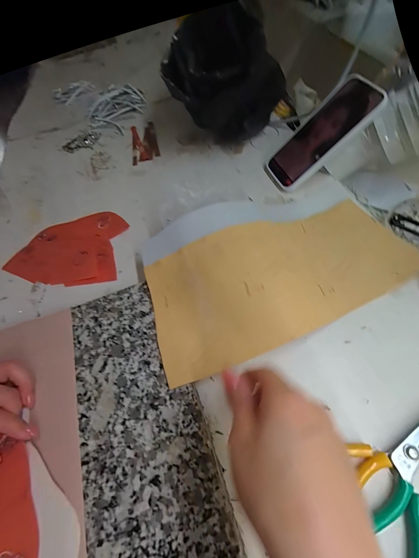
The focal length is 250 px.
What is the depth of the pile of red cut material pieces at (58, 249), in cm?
40.0
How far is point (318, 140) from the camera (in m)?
0.372
